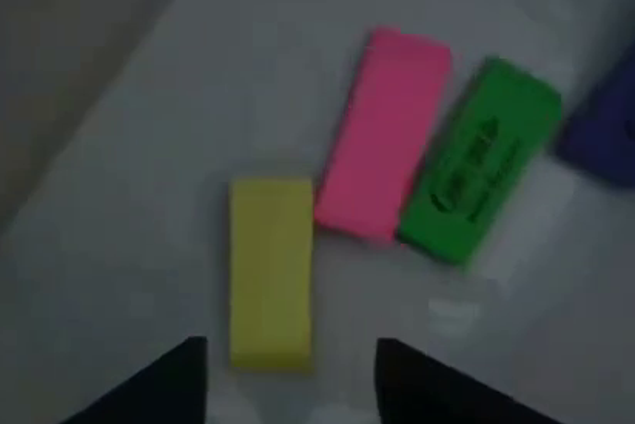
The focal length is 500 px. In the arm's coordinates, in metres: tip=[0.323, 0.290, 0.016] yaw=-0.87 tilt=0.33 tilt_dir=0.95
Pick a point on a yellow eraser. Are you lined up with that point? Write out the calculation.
Yellow eraser: at (272, 273)
Where the gripper would land: (301, 353)
Gap right in the picture: about -0.008 m
Gap up in the picture: about 0.020 m
Picture right, in the arm's axes = (cos(yaw), sin(yaw)) = (cos(-0.87), sin(-0.87)) = (0.645, -0.764)
Picture up, in the arm's axes = (-sin(yaw), cos(yaw)) = (0.764, 0.645)
Move = gap right * picture right + gap up * picture up = -0.008 * (0.645, -0.764) + 0.020 * (0.764, 0.645) = (0.010, 0.019) m
New position = tip + move = (0.323, 0.290) + (0.010, 0.019) = (0.333, 0.309) m
Length of the move = sqrt(0.010^2 + 0.019^2) = 0.021 m
Lined up (within 0.02 m)? 0.021 >= 0.02, so no
